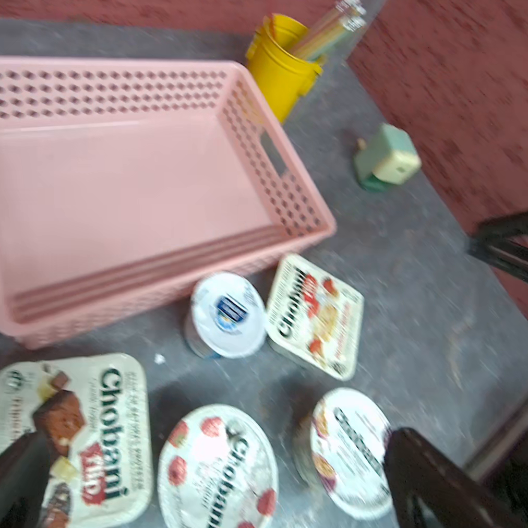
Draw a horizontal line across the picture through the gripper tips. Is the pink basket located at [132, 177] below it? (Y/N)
N

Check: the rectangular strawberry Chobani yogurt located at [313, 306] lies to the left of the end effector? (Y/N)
N

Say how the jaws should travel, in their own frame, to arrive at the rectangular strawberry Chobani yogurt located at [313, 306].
right 10.5 cm; down 14.1 cm; forward 25.6 cm

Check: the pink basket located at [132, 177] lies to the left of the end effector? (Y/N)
Y

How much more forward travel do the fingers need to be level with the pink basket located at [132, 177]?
35.3 cm

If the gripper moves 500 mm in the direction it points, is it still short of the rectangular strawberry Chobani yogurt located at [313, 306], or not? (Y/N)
N

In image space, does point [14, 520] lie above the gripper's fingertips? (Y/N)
N

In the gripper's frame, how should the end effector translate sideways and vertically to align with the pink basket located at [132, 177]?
left 10.2 cm; down 3.4 cm

